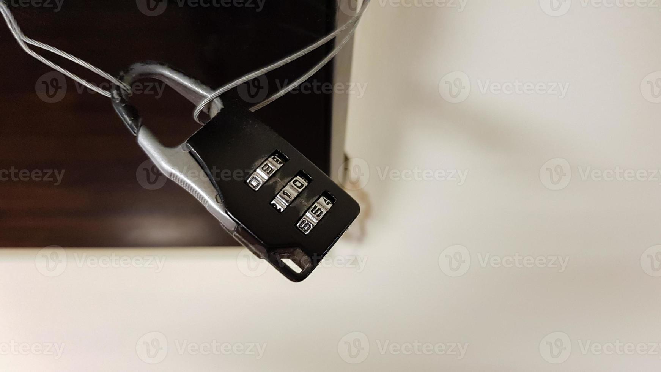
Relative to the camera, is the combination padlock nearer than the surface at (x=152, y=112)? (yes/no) yes
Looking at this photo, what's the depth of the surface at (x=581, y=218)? approx. 165 mm
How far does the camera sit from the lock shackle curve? approx. 113 mm
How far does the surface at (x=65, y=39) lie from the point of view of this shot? approx. 123 mm
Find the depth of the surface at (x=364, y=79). approx. 156 mm
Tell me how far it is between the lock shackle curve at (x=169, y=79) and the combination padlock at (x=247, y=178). approx. 32 mm
